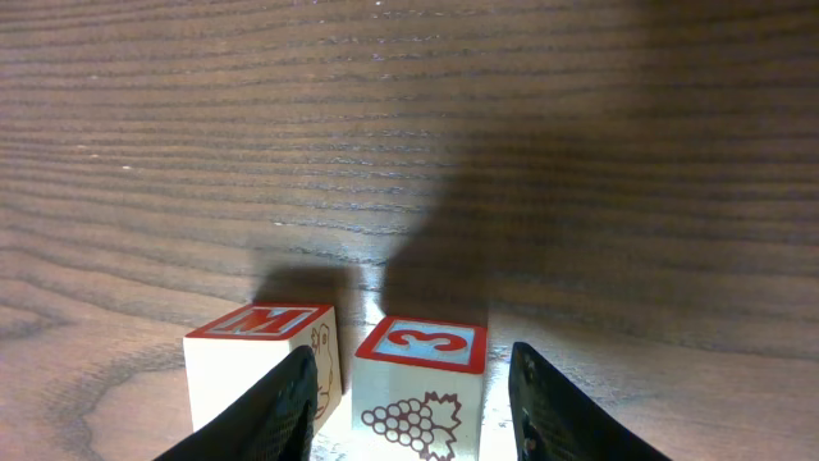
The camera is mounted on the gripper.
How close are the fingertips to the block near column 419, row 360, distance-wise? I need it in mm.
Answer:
6
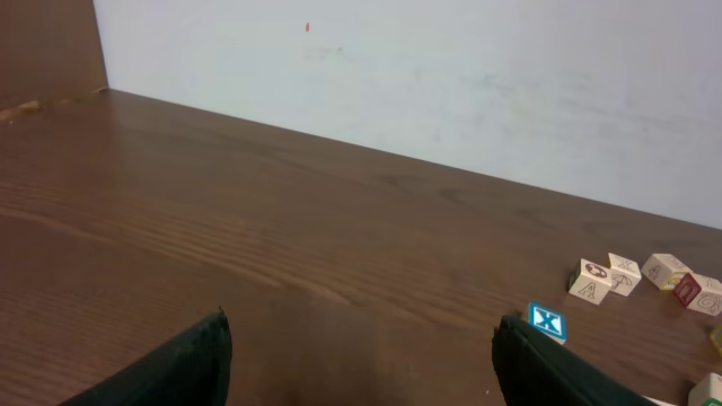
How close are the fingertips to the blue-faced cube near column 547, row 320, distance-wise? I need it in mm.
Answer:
266
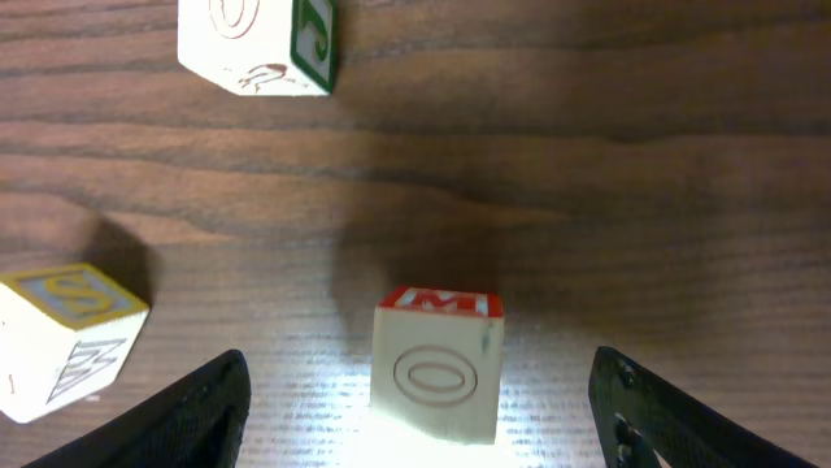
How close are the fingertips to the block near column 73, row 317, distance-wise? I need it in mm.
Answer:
99
